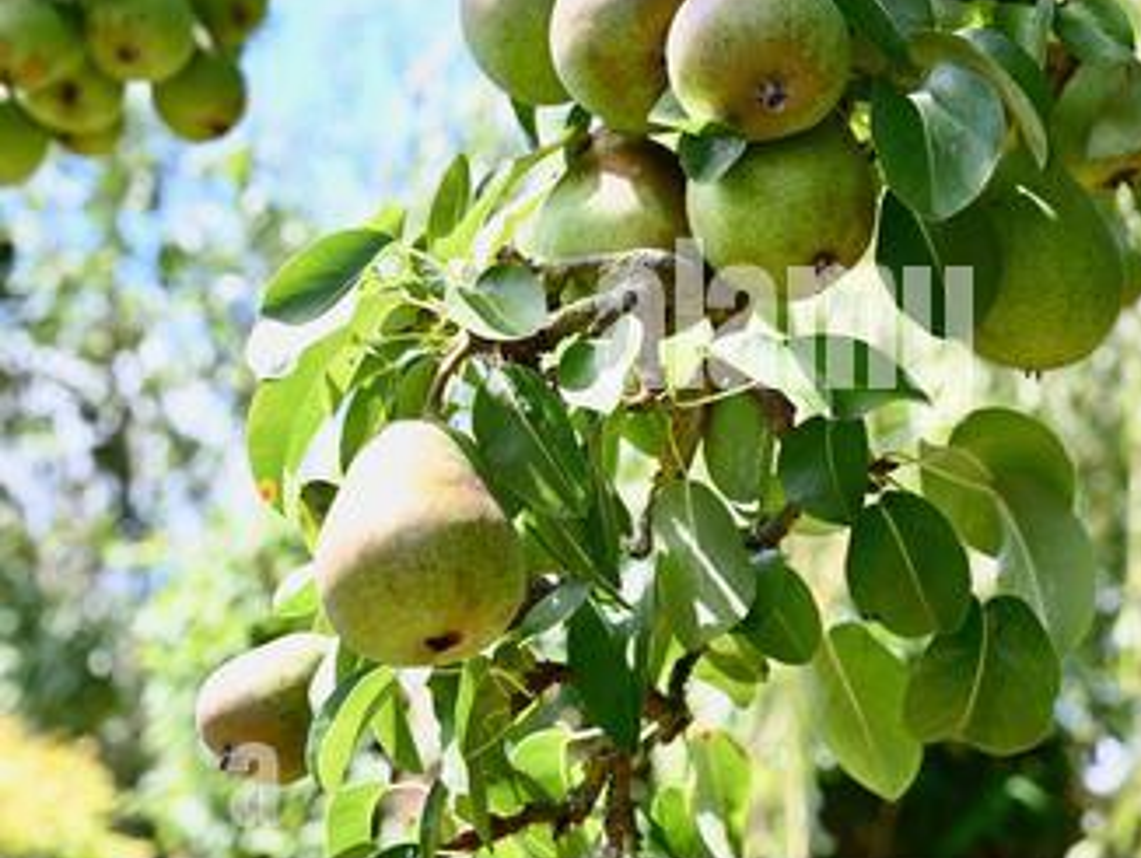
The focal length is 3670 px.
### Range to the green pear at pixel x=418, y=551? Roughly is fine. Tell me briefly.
Roughly 101 centimetres.

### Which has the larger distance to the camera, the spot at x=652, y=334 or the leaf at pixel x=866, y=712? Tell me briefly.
The leaf at pixel x=866, y=712.

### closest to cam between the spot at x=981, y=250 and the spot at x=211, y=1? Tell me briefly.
The closer one is the spot at x=981, y=250.

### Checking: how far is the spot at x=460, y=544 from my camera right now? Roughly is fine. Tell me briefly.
Roughly 102 centimetres from the viewpoint.

